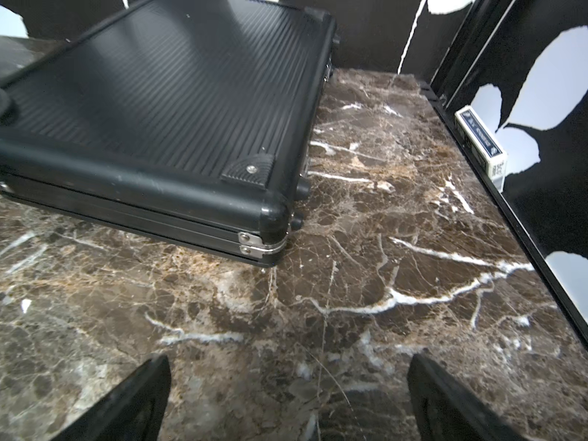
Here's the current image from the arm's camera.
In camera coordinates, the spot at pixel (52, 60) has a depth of 7.0 inches.
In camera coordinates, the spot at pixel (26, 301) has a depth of 5.5 inches.
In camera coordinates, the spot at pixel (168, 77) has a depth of 7.1 inches.
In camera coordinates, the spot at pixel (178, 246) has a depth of 6.8 inches.
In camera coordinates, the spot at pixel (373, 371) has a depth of 5.7 inches.
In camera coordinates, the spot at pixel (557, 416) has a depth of 5.7 inches.
